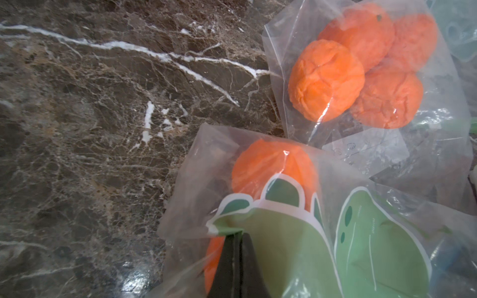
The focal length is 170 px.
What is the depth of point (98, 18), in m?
0.170
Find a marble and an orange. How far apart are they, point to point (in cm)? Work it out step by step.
Marble: pixel (118, 73), depth: about 16.3 cm
Orange: pixel (327, 77), depth: about 15.0 cm
Difference across the image: about 19.7 cm
Depth difference = 16.3 - 15.0 = 1.3 cm
Total distance = sqrt(difference across the image^2 + depth difference^2) = sqrt(19.7^2 + 1.3^2) = 19.7 cm
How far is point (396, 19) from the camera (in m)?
0.181
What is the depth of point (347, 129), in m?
0.213
